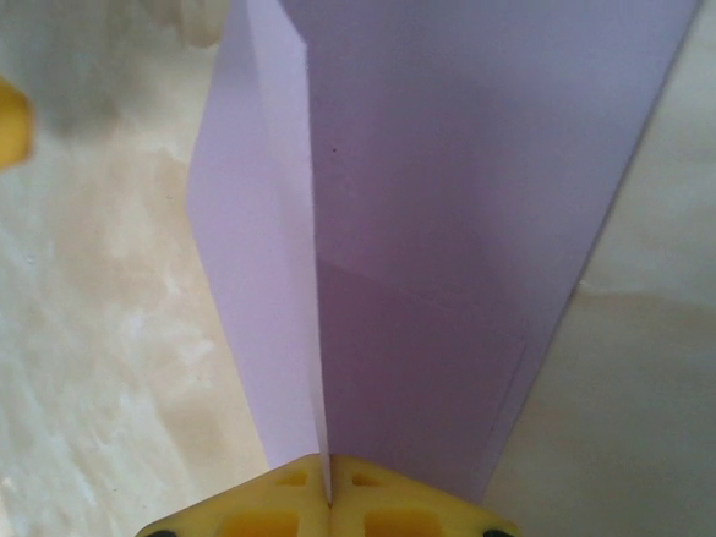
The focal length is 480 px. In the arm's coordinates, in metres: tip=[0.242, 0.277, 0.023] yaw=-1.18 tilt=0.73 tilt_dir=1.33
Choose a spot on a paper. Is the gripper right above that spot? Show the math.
Paper: at (475, 125)
Going straight down, the gripper lands at: (362, 460)
Error right in the picture ≈ 0.024 m
Error up in the picture ≈ 0.067 m
Picture right, in the arm's axes = (cos(yaw), sin(yaw)) = (cos(-1.18), sin(-1.18)) = (0.381, -0.925)
Picture up, in the arm's axes = (-sin(yaw), cos(yaw)) = (0.925, 0.381)
Move = error right × picture right + error up × picture up = 0.024 × (0.381, -0.925) + 0.067 × (0.925, 0.381) = (0.071, 0.003) m
Goal = tip + move = (0.242, 0.277) + (0.071, 0.003) = (0.313, 0.280) m
Distance to move = √(0.071² + 0.003²) = 0.071 m
Lined up (within 0.02 m)? 0.071 ≥ 0.02, so no
